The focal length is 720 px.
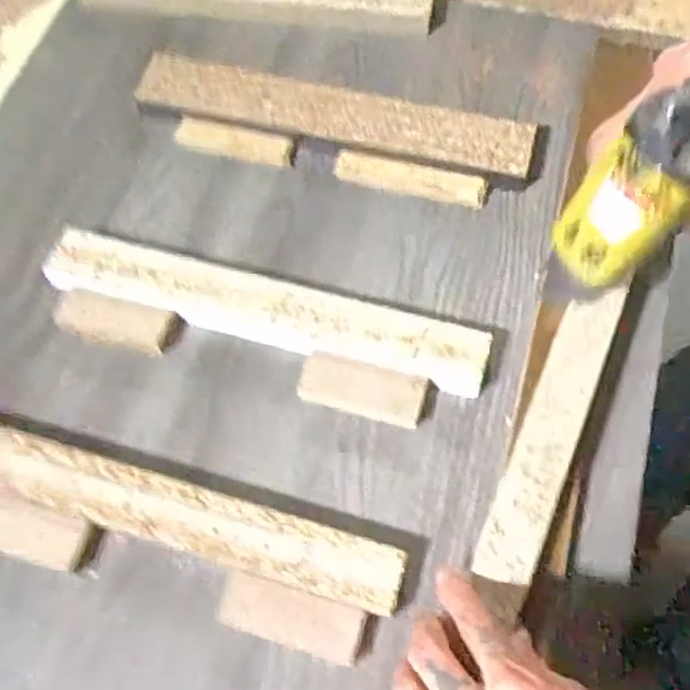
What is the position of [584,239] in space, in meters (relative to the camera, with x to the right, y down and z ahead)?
(0.114, -0.051, 0.343)

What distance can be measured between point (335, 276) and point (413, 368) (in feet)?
0.32

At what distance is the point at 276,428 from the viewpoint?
471 millimetres

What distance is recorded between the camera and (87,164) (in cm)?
59.8

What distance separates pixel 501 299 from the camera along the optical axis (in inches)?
19.89

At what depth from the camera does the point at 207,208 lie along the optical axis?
547 millimetres

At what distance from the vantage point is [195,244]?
53.6 centimetres

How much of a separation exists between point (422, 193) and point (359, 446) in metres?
0.20

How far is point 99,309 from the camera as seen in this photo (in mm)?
499

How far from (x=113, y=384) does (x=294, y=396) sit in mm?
122

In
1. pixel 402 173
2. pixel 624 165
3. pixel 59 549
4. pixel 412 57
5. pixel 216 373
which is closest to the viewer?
pixel 624 165

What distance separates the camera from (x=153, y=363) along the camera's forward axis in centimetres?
48.9

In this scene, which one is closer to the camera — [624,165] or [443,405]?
[624,165]

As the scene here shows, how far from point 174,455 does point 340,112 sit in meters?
0.29

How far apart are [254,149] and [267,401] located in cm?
20.5

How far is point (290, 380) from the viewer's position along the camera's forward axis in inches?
19.18

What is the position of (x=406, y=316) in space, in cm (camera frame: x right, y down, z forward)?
(4.0, -1.9, 47.5)

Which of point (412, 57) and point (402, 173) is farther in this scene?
point (412, 57)

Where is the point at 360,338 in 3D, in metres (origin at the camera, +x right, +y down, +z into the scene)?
(0.010, -0.004, 0.474)

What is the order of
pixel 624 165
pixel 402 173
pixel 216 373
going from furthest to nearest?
pixel 402 173
pixel 216 373
pixel 624 165

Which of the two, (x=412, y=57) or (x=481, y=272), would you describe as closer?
(x=481, y=272)

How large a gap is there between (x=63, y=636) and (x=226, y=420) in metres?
0.16

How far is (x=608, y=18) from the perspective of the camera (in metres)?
0.63
